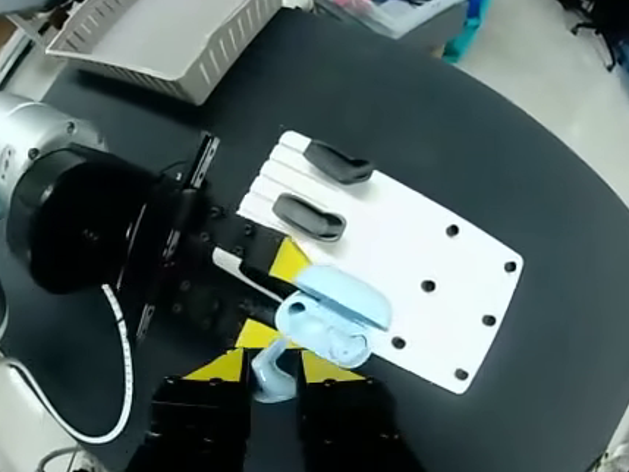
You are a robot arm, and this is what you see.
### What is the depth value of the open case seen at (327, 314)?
That's 14.3 cm.

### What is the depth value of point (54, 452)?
That's 40.3 cm.

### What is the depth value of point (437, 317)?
That's 28.0 cm.

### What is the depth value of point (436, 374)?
That's 27.1 cm.

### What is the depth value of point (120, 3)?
That's 36.6 cm.

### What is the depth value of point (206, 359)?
That's 28.8 cm.

